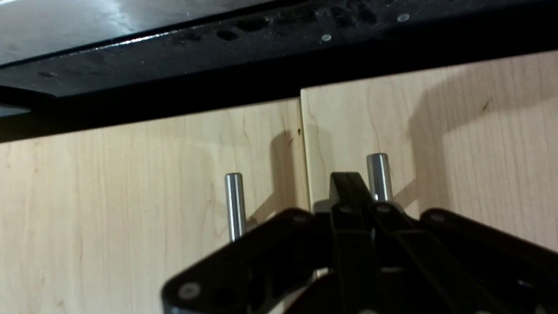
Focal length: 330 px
distance from camera to the door at (x=488, y=175), in meters? Round it.
0.19

Compute the depth of the handle at (x=379, y=175) in camera coordinates. Answer in meters. Round it.
0.18

Could you tell me how far apart the door at (x=488, y=175) and the handle at (x=379, y=175) really are, in meters? Round it.
0.07

Less than 0.1 m from the camera: is that where the surface at (x=4, y=197) is? (Y/N)
N.

From where the camera stands, is the surface at (x=451, y=115) or the surface at (x=329, y=47) closer?
surface at (x=451, y=115)

Distance of the surface at (x=153, y=140) from the lens, in meters? Round it.
0.27

As seen in the photo, which lies farther from the camera: the surface at (x=112, y=52) or the surface at (x=551, y=215)?
surface at (x=112, y=52)

